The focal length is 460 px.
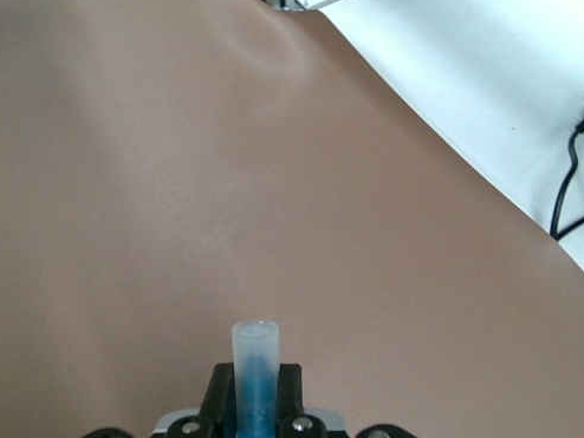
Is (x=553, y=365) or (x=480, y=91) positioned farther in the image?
(x=480, y=91)

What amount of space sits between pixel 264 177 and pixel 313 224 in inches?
3.08

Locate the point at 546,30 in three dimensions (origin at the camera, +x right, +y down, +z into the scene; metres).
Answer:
(0.327, -0.243, 0.588)

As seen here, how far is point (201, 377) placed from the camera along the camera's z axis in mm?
391

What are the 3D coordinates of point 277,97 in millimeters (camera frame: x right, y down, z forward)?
(-18, -145, 544)

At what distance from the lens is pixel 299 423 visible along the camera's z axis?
0.12 m

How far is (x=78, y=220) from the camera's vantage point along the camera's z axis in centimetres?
47.7

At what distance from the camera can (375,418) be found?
1.205ft

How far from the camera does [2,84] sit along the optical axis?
0.58 m

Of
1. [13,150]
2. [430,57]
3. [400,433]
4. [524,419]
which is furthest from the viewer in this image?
[430,57]

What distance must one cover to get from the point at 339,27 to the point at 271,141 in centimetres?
21.6

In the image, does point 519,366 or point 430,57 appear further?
point 430,57

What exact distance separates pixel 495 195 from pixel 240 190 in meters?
0.26

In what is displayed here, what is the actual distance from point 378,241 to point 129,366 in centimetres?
25.6

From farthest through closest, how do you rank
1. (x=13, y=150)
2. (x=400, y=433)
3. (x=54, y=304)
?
(x=13, y=150), (x=54, y=304), (x=400, y=433)

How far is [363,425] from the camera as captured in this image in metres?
0.36

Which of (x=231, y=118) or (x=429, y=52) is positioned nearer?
(x=231, y=118)

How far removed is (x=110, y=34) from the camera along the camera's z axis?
0.62 m

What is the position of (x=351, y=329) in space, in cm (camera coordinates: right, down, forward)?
(5.2, 9.8, 40.4)

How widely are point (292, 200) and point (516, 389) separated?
262 millimetres

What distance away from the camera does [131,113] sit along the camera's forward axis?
54.6cm

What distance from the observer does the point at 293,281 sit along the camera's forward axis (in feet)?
1.41

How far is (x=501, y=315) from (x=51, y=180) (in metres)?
0.48
